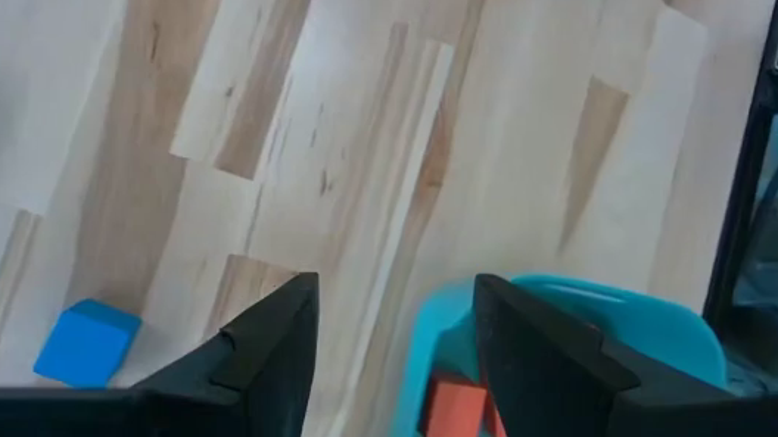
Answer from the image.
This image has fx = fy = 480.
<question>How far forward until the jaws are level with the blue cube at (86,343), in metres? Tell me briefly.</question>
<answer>Roughly 0.078 meters.</answer>
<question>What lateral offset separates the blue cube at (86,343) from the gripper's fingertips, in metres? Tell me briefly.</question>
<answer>It comes to 0.130 meters to the left.</answer>
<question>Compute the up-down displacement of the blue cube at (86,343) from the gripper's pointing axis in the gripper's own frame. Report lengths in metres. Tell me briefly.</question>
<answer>Offset is 0.068 meters down.</answer>
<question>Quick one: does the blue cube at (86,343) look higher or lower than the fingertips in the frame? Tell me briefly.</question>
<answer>In the frame, the blue cube at (86,343) appears lower than the fingertips.</answer>
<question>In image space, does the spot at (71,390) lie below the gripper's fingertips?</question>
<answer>Yes.</answer>
